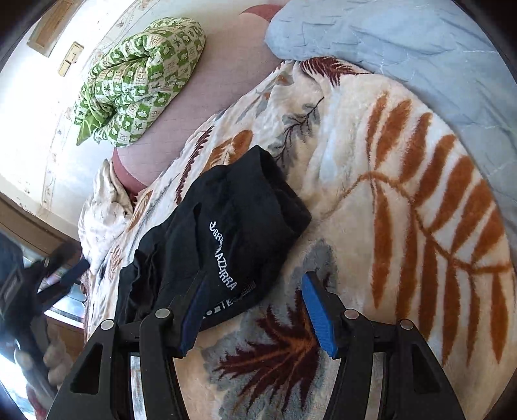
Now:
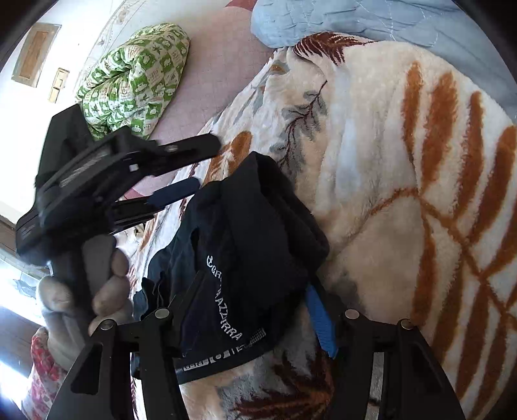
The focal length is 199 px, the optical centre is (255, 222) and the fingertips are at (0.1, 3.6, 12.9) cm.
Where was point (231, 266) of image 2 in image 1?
[231, 228]
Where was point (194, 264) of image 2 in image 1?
[195, 232]
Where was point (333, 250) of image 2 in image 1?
[313, 223]
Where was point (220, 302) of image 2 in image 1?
[219, 257]
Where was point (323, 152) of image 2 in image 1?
[312, 152]
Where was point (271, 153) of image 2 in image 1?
[269, 150]
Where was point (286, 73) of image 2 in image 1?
[290, 85]
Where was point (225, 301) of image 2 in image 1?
[224, 256]
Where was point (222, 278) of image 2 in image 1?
[223, 239]
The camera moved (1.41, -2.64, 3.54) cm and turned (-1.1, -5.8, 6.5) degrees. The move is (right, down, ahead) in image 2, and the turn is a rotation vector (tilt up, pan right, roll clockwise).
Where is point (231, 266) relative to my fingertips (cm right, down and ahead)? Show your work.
In image 1: (231, 228)
Lens distortion: small
With the camera's turn undone = (231, 228) rotated by (1.1, 5.8, -6.5) degrees = (252, 226)
Disparity in y = 226 − 266 = -40 px
Pixels from centre = 226 − 222 = 4 px
Depth = (focal length × move down − pixels from centre × move ahead) ÷ disparity = (199 × (-2.64) − 4 × 3.54) ÷ (-40) = (-525.36 − 14.16) ÷ (-40) = -539.52 ÷ (-40) = 13.5 cm
Right of the camera = (x − centre x) × depth ÷ focal length = (231 − 255) × 13.5 ÷ 199 = -1.6 cm
Down from the camera = (y − centre y) × depth ÷ focal length = (266 − 222) × 13.5 ÷ 199 = 3.0 cm
Offset = (right, down, depth) − fingertips = (-1.6, 3.0, 13.5) − (0.1, 3.6, 12.9) = (-1.7, -0.6, 0.6) cm
If I closed now, would that point be between the fingertips? maybe
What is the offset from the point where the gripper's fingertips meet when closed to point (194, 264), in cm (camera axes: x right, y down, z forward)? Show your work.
In image 1: (195, 232)
Lens distortion: small
With the camera's turn undone = (195, 232) rotated by (1.1, 5.8, -6.5) degrees = (218, 233)
Disparity in y = 233 − 264 = -31 px
Pixels from centre = 233 − 222 = 11 px
Depth = (focal length × move down − pixels from centre × move ahead) ÷ disparity = (199 × (-2.64) − 11 × 3.54) ÷ (-31) = (-525.36 − 38.94) ÷ (-31) = -564.3 ÷ (-31) = 18.2 cm
Right of the camera ≈ -5.8 cm
Down from the camera ≈ 4.0 cm
Offset = (right, down, depth) − fingertips = (-5.8, 4.0, 18.2) − (0.1, 3.6, 12.9) = (-5.9, 0.4, 5.3) cm
If I closed now, would that point be between the fingertips? no
